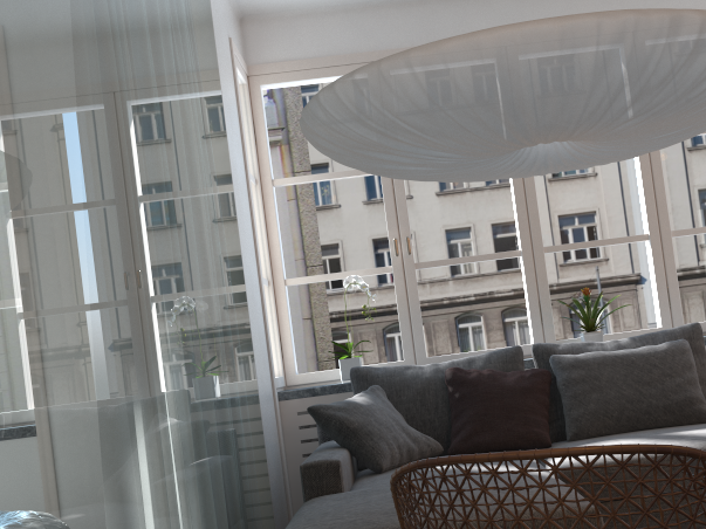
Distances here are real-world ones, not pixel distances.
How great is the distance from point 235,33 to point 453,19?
115 cm

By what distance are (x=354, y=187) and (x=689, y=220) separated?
800 inches

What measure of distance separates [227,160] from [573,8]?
2195mm

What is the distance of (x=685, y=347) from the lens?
463 centimetres

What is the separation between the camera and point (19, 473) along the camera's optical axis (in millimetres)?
1742

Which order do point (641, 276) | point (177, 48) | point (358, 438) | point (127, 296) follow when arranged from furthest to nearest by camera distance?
1. point (641, 276)
2. point (358, 438)
3. point (177, 48)
4. point (127, 296)

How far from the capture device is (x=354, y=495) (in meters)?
3.61

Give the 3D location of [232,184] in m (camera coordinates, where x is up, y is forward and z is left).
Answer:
(0.34, 4.57, 0.52)

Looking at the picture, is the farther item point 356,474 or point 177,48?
point 356,474

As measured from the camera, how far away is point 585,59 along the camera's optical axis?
247 centimetres

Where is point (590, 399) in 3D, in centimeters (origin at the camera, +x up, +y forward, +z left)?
(-60, 450, -105)

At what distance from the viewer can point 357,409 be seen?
4.41 m

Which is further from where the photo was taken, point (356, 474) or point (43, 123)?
point (356, 474)

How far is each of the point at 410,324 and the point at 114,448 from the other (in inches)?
128

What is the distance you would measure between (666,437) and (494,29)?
2257 millimetres

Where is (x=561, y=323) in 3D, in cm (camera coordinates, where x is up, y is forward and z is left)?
(-336, 5824, -1188)

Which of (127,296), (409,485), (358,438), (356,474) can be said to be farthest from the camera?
(356,474)

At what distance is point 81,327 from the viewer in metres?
2.18

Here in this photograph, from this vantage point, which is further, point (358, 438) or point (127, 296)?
point (358, 438)

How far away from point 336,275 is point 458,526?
107 inches

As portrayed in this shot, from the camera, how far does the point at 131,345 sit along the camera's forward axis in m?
2.55

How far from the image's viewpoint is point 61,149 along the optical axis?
7.30 ft

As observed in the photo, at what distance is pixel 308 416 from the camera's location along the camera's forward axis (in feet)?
16.7
